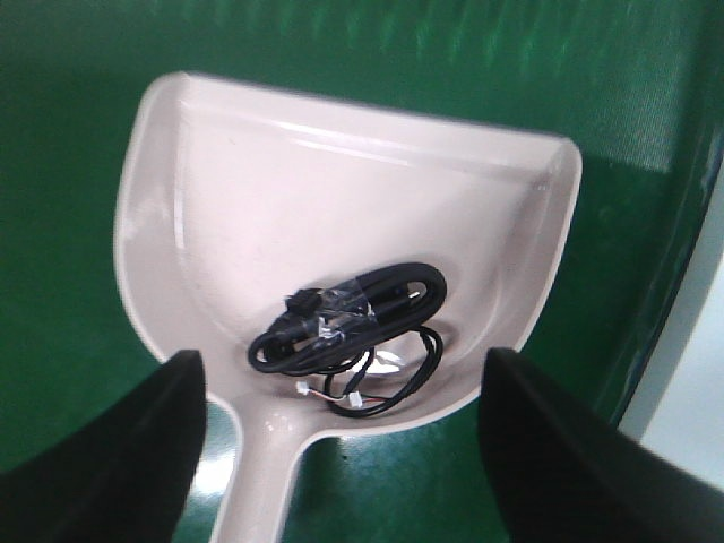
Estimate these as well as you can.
What's the straight distance from point (379, 201) over to point (353, 470), in cm? Digits only.
15.1
what depth is point (714, 39) at
Give it in cm. Digits only.
29.9
If I'm looking through this camera, how far away is point (584, 456), in cm? Digits only.
7.8
Estimate the distance that separates point (353, 337) and point (186, 294). Give it in cm. Digits only.
10.5
Depth of point (326, 152) from the viewer, in cm? Digits only.
32.7
Find the depth of point (353, 470). Give it in cm. Digits only.
31.3
